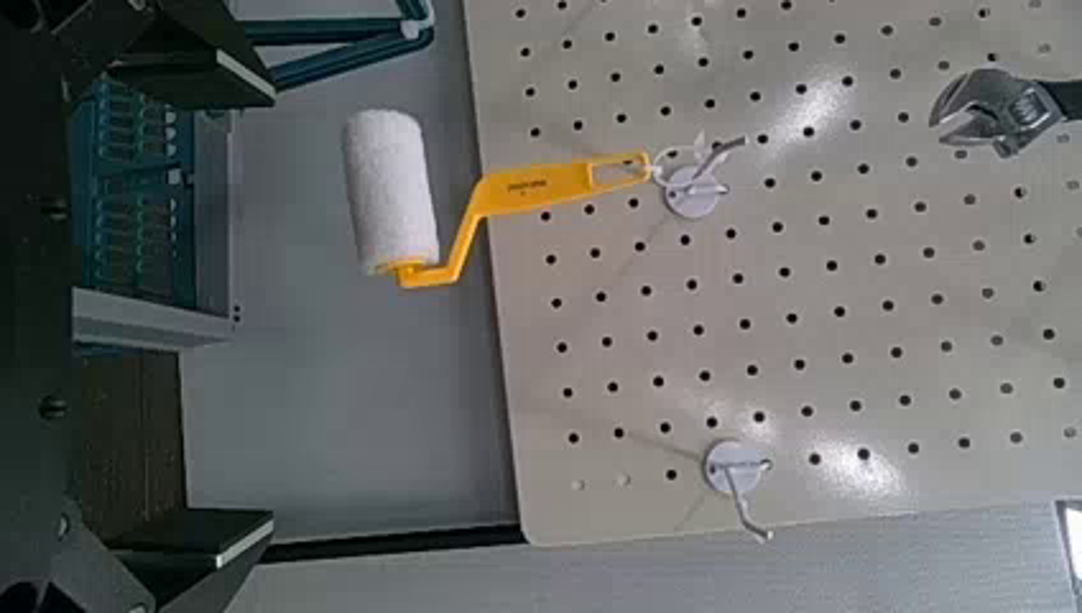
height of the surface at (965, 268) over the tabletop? It's 2.9 centimetres up.
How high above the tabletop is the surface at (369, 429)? Its height is 0.0 centimetres.
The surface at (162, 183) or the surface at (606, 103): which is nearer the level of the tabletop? The surface at (606, 103) is lower.
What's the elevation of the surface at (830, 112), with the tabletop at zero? Its height is 3.0 centimetres.
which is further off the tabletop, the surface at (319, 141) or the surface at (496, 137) The surface at (496, 137) is higher.
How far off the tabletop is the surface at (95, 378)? Its height is 5.1 centimetres.
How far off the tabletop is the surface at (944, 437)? Its height is 2.8 centimetres.
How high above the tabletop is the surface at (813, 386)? Its height is 2.9 centimetres.
